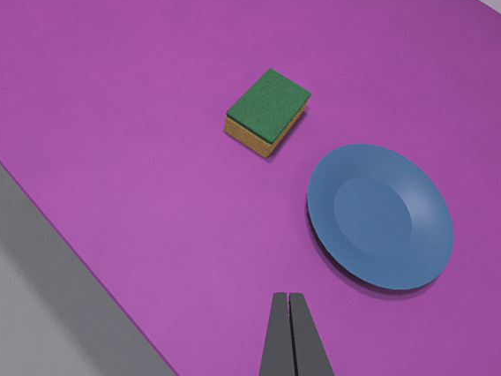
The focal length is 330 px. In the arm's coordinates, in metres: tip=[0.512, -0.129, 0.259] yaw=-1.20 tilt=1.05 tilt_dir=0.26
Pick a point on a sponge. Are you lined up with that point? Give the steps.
Sponge: pixel (265, 112)
Spot straight below the gripper: (232, 329)
Error right in the picture ≈ 0.019 m
Error up in the picture ≈ 0.202 m
Picture right, in the arm's axes = (cos(yaw), sin(yaw)) = (cos(-1.20), sin(-1.20)) = (0.362, -0.932)
Picture up, in the arm's axes = (-sin(yaw), cos(yaw)) = (0.932, 0.362)
Move = error right × picture right + error up × picture up = 0.019 × (0.362, -0.932) + 0.202 × (0.932, 0.362) = (0.195, 0.055) m
Goal = tip + move = (0.512, -0.129) + (0.195, 0.055) = (0.707, -0.074) m
Length of the move = √(0.195² + 0.055²) = 0.203 m
Lined up (within 0.02 m)? 0.203 ≥ 0.02, so no
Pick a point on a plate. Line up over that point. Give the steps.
Plate: pixel (380, 216)
Spot straight below the gripper: (232, 329)
Error right in the picture ≈ 0.148 m
Error up in the picture ≈ 0.109 m
Picture right, in the arm's axes = (cos(yaw), sin(yaw)) = (cos(-1.20), sin(-1.20)) = (0.362, -0.932)
Picture up, in the arm's axes = (-sin(yaw), cos(yaw)) = (0.932, 0.362)
Move = error right × picture right + error up × picture up = 0.148 × (0.362, -0.932) + 0.109 × (0.932, 0.362) = (0.155, -0.098) m
Goal = tip + move = (0.512, -0.129) + (0.155, -0.098) = (0.667, -0.227) m
Length of the move = √(0.155² + (-0.098)²) = 0.183 m
Lined up to begin with (within 0.02 m)? 0.183 ≥ 0.02, so no
